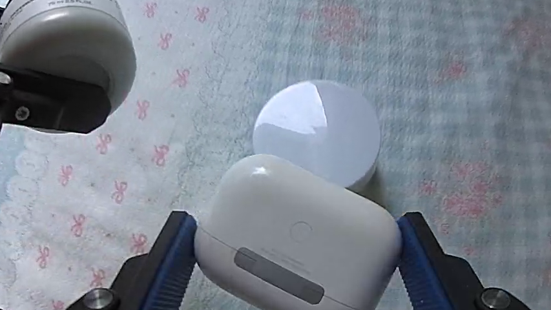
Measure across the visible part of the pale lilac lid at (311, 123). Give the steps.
True span ≈ 6.8 cm
Edges: (263, 105), (379, 149)
Span in pixels = √((379 - 263)² + (149 - 105)²) = 124 px
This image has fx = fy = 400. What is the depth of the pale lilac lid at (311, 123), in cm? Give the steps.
Depth = focal length × true span / span in pixels = 400 × 6.8 / 124 = 21.9 cm
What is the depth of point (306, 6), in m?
0.304
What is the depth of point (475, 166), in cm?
23.2
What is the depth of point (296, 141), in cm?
20.8
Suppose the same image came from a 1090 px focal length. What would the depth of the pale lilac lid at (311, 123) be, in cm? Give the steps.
Depth = focal length × true span / span in pixels = 1090 × 6.8 / 124 = 59.8 cm
